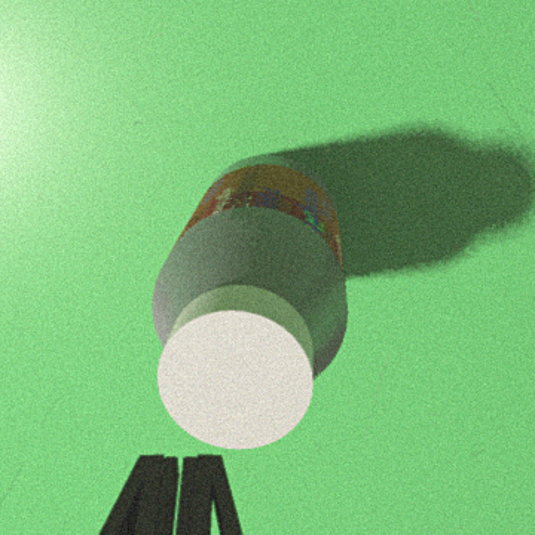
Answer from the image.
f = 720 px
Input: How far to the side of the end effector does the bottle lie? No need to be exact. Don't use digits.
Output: Ten millimetres to the right
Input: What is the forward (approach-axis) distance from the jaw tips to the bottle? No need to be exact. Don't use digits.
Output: Forty-one millimetres
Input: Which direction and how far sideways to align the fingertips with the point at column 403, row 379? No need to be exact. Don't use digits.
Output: Sixty-three millimetres to the right
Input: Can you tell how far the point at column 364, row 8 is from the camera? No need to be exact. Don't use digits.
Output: Two hundred thirteen millimetres
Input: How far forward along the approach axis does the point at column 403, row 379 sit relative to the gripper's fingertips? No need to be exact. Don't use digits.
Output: One hundred twenty-one millimetres
